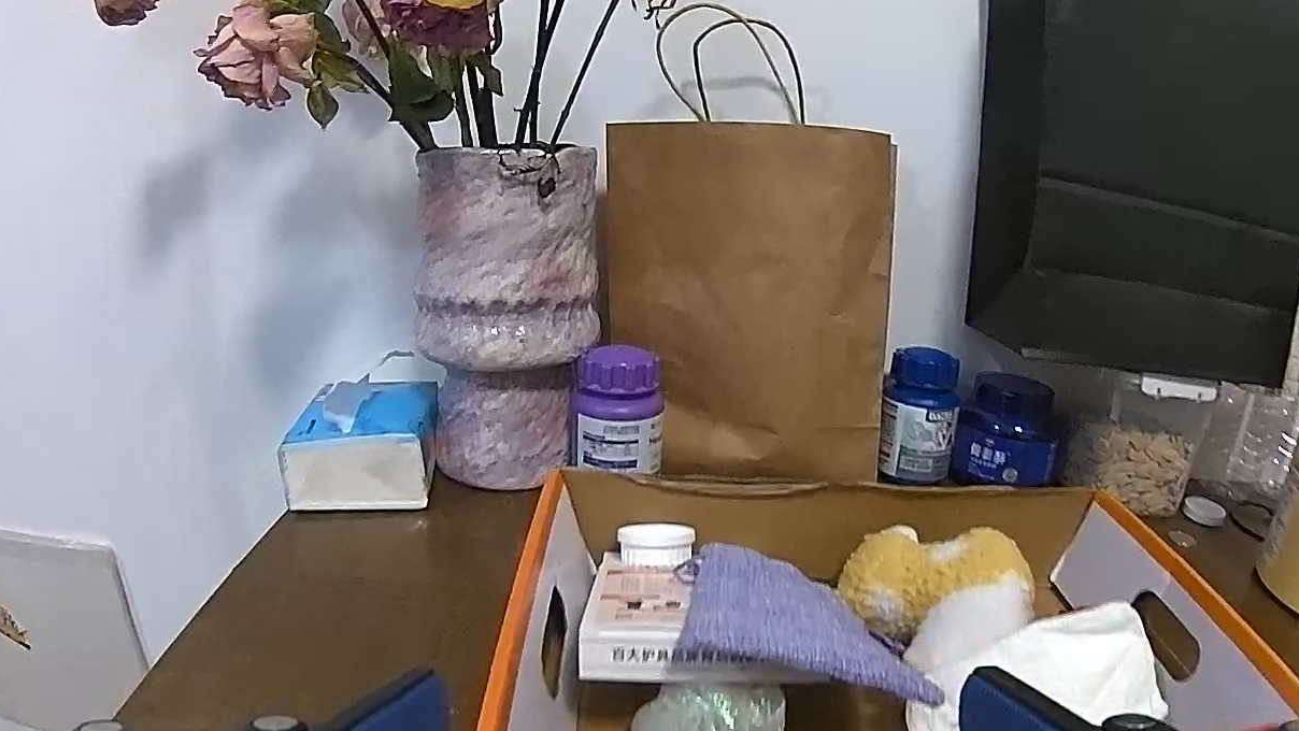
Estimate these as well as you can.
in the image, relative to the flower vase @ 504,290, is the yellow plush toy @ 893,582 left or right?
A. left
B. right
B
Is the flower vase @ 504,290 too wide to fit between gripper fingers opened all the way to 19 cm?
A. Yes
B. No
B
If the robot picked up the flower vase @ 504,290, which horizontal direction would it need to carry it to reach the purple knitted cloth @ 755,605?
A. left
B. right
B
